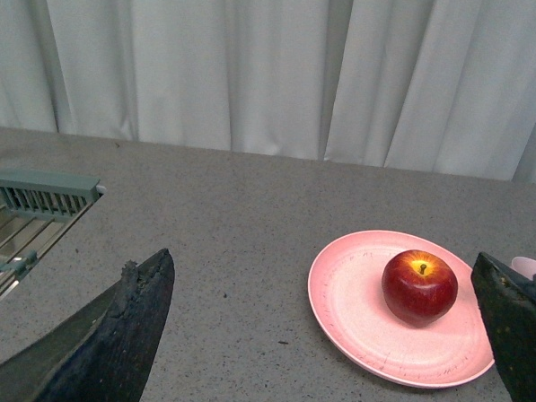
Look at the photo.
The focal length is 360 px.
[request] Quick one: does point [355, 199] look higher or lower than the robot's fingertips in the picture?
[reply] Higher.
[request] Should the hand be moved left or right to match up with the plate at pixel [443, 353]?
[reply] Right.
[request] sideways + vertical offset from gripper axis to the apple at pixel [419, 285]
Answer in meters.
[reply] Right: 0.133 m; down: 0.206 m.
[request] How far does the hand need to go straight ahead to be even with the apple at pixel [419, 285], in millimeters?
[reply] 205 mm.
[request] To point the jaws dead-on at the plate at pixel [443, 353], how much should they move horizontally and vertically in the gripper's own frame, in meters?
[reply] Right: 0.162 m; down: 0.276 m.
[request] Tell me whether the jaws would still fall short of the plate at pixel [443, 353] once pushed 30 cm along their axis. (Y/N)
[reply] N.
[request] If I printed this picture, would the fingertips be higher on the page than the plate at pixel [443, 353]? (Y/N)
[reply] Y.
